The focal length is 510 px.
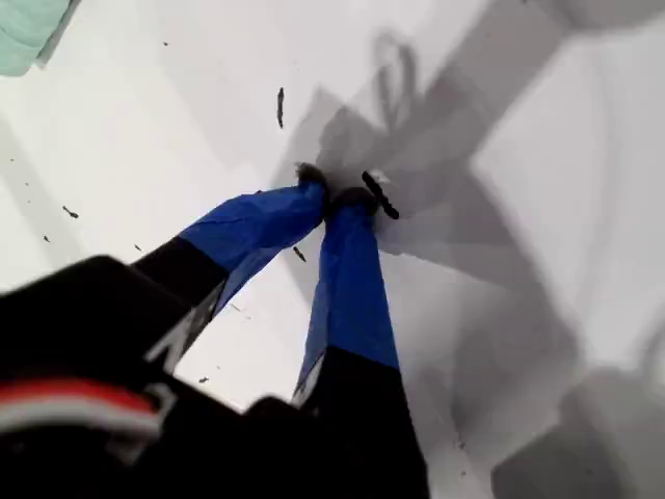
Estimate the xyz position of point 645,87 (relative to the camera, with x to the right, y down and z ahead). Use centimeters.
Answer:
(6.1, -3.1, 10.0)

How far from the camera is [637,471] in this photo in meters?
0.135

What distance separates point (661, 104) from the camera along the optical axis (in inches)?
3.92

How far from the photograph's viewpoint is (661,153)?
10.3 cm

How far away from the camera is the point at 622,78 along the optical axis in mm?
101

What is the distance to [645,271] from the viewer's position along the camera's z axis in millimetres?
114

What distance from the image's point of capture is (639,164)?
0.106m

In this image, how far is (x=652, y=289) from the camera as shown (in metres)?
0.115

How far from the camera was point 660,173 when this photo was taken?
0.104m

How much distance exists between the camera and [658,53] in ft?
0.316
